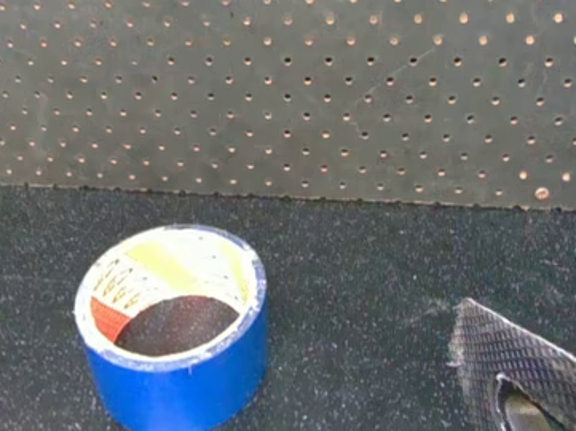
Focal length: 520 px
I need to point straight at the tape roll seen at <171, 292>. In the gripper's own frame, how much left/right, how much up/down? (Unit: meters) Left 0.03 m, then down 0.14 m.
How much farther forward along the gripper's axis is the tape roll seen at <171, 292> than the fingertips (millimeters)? Approximately 153 mm.
